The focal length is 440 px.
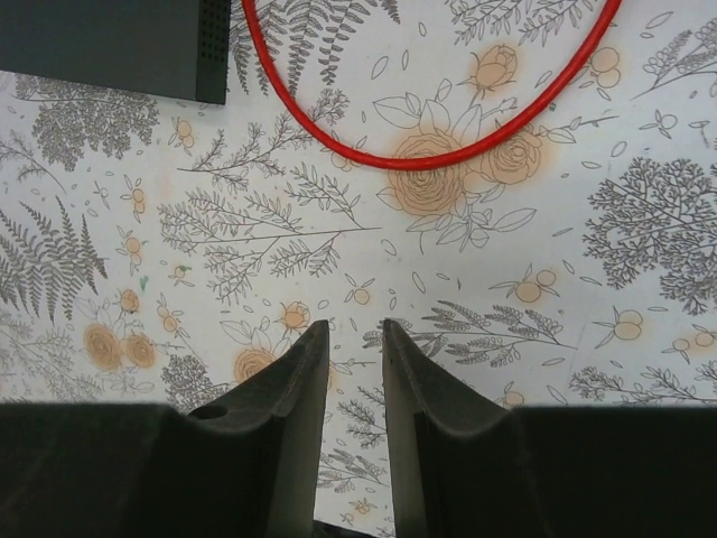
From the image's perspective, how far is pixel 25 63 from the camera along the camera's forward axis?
0.268 metres

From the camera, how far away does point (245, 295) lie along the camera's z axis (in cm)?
28.2

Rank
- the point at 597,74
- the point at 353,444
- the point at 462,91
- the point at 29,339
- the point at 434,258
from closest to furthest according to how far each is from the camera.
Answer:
the point at 597,74 < the point at 462,91 < the point at 434,258 < the point at 353,444 < the point at 29,339

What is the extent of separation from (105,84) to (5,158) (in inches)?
6.01

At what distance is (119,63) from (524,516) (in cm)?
28.9

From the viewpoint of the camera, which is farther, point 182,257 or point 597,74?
point 182,257

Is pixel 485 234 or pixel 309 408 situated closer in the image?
pixel 309 408

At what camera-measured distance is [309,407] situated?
101 millimetres

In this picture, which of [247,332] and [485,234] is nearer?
[485,234]

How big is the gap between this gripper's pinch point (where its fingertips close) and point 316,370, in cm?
4.0

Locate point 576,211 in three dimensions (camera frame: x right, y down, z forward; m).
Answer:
(0.100, -0.029, 0.201)

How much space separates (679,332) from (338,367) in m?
0.176

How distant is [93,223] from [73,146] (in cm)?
5.5

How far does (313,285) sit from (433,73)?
0.430 feet

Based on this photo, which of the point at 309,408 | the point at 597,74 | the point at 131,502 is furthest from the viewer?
the point at 597,74

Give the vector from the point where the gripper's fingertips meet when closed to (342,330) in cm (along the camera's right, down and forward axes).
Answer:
(-0.9, 1.4, 11.3)

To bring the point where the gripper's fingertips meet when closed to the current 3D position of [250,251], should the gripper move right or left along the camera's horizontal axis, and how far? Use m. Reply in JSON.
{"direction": "left", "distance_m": 0.066}

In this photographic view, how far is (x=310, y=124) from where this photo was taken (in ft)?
0.754

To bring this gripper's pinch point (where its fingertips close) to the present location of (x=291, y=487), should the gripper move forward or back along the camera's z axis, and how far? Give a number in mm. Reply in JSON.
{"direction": "back", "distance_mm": 73}

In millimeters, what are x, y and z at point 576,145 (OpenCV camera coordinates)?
(97, -57, 195)

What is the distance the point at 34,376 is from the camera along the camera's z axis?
15.37 inches

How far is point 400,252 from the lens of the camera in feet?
0.777

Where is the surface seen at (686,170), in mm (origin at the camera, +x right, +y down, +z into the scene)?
(137, -43, 182)

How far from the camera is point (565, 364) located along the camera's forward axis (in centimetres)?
22.0

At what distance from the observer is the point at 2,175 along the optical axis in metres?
0.340

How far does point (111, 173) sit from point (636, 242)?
31.6 centimetres

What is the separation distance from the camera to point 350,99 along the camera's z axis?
226mm
